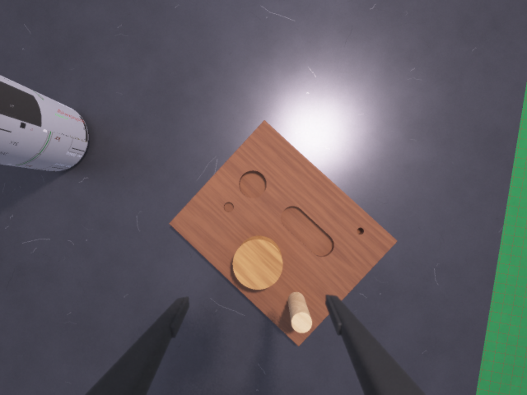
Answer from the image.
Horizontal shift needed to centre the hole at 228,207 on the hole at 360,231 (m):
0.122
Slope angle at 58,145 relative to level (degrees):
90
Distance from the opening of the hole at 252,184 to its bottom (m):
0.006
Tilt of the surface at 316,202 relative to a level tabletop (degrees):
0
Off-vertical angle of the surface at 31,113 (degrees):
0
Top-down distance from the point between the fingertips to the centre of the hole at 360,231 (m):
0.088
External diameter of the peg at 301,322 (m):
0.015
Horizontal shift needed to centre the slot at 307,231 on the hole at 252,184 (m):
0.066
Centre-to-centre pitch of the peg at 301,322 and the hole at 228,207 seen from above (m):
0.105
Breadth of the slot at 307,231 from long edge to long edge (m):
0.022
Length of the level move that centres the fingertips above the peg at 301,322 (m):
0.054
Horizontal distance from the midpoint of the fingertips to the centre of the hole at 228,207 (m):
0.051
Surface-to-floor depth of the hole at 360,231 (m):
0.007
